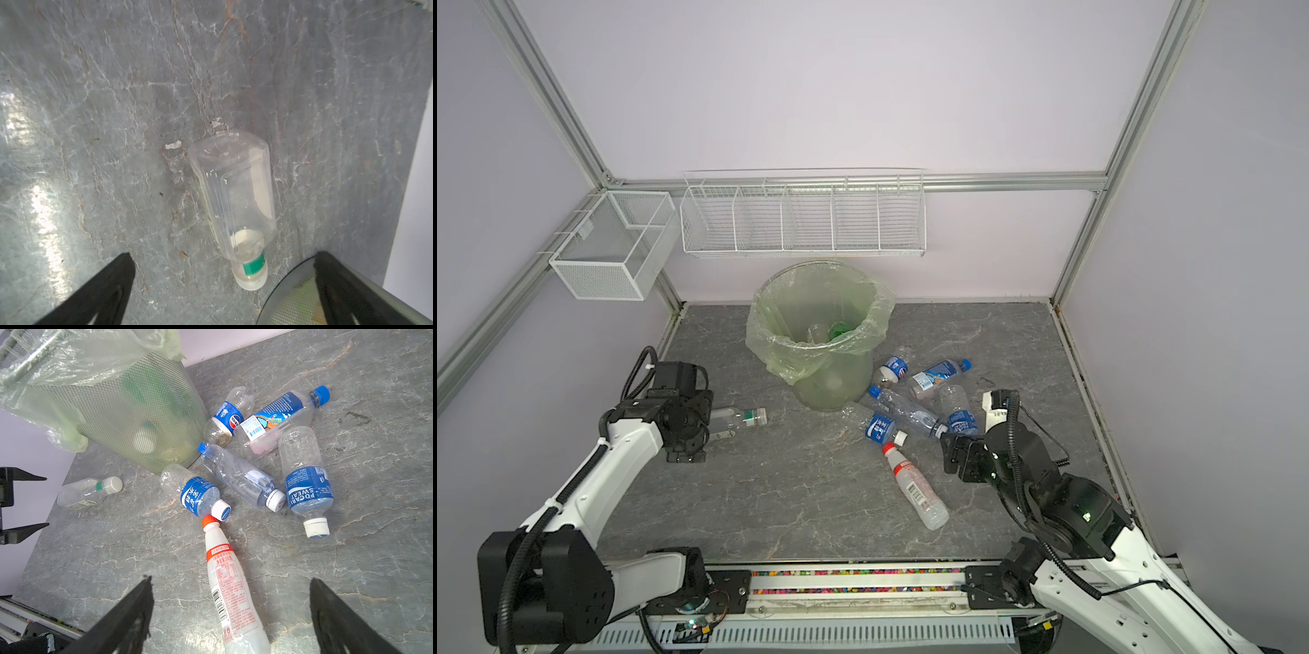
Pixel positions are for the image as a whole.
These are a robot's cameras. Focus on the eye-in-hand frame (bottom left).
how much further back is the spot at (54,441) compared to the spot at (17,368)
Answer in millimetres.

114mm

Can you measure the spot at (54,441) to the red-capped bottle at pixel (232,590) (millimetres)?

359mm

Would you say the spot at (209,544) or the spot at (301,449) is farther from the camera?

the spot at (209,544)

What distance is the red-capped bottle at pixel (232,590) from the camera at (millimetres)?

254mm

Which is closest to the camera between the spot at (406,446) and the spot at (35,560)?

the spot at (406,446)

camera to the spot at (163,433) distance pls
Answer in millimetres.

354mm

